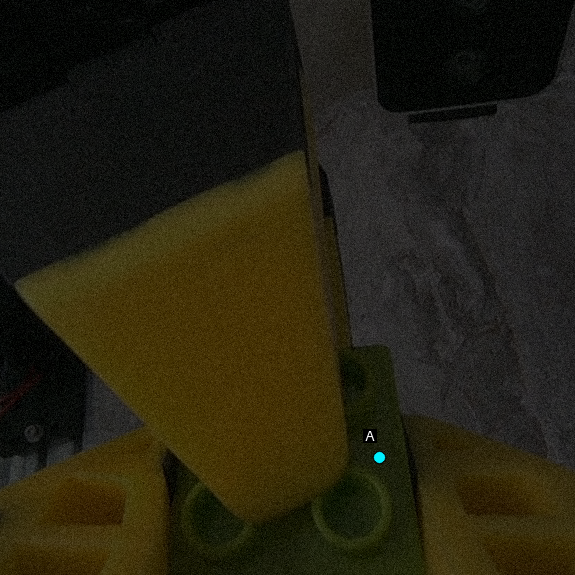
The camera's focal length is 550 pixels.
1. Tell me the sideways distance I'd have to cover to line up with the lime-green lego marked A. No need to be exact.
Right: 1 centimetre
